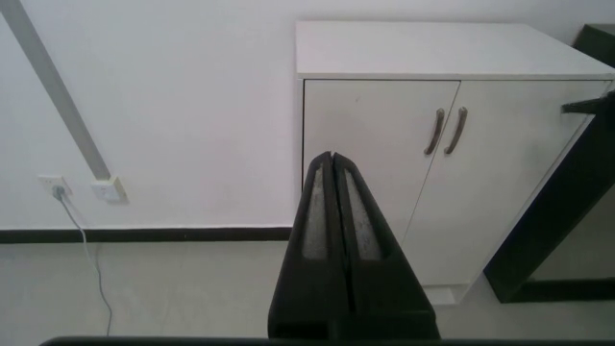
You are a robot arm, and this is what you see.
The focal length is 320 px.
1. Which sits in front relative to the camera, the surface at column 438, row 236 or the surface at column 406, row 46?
the surface at column 406, row 46
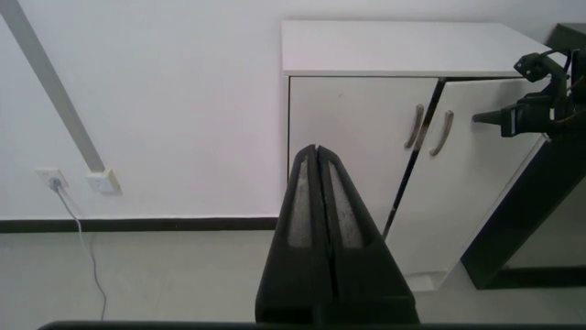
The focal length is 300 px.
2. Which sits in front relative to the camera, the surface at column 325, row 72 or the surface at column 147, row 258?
the surface at column 325, row 72
